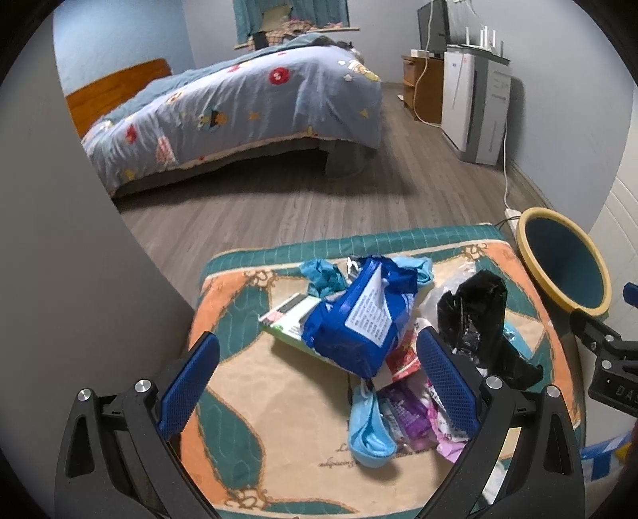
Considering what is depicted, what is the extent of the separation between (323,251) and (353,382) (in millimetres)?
179

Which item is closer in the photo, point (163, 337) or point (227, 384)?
point (227, 384)

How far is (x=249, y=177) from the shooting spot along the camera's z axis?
3.456 ft

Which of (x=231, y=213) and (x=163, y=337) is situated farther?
(x=231, y=213)

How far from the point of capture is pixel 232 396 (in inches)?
8.80

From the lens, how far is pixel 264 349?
0.862ft

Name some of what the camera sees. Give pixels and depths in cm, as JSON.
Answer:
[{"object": "bed", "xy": [239, 104], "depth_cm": 75.2}, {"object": "light blue face mask", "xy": [369, 433], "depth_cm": 16.5}, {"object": "blue wipes packet", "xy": [359, 315], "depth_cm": 18.5}]

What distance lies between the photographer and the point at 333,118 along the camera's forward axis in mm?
722

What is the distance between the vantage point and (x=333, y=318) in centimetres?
18.3

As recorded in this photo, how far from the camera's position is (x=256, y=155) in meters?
0.91

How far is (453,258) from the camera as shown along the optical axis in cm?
30.7

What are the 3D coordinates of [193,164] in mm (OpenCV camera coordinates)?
(-567, -444, 938)

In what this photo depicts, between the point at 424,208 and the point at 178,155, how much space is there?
1.05 metres

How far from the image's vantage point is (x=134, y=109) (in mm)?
1060

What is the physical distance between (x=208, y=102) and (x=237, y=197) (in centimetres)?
43.4

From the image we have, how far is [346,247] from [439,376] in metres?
0.27

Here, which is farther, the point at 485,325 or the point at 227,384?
the point at 227,384

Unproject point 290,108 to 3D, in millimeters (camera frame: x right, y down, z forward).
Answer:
(-102, -542, 735)
